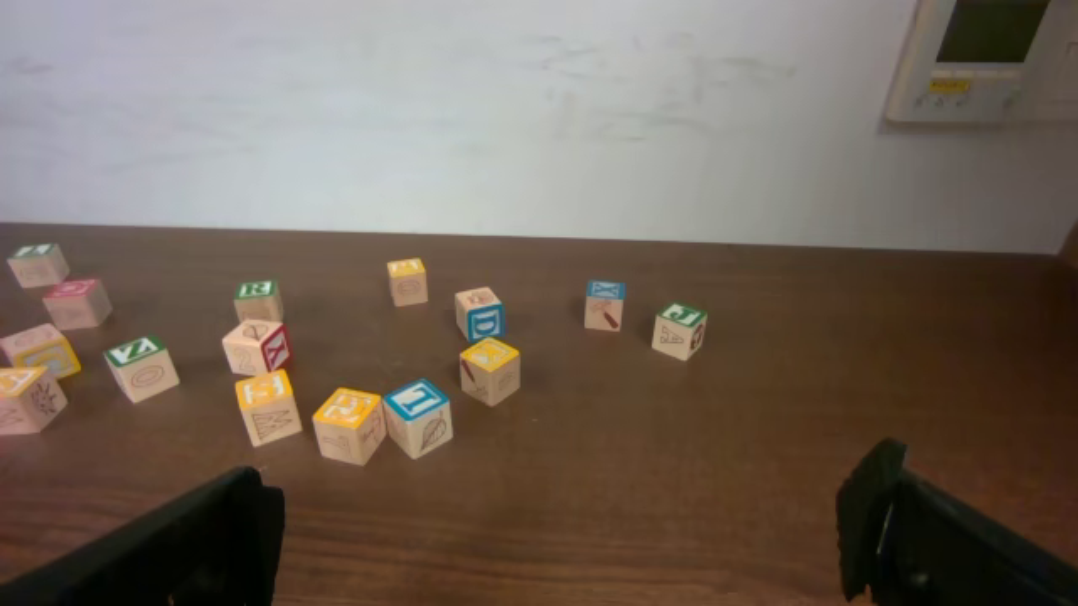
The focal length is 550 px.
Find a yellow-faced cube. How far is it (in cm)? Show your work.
Pixel: (489, 359)
Edges: (490, 339), (490, 404)
Size in the image = 404 - 339 = 65 px
Physical size ≈ 4.6 cm
Depth = focal length * physical size / size in the image = 550 * 4.6 / 65 = 38.9 cm
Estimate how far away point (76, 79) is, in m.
0.569
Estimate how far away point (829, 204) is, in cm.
61.2
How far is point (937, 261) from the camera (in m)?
0.605
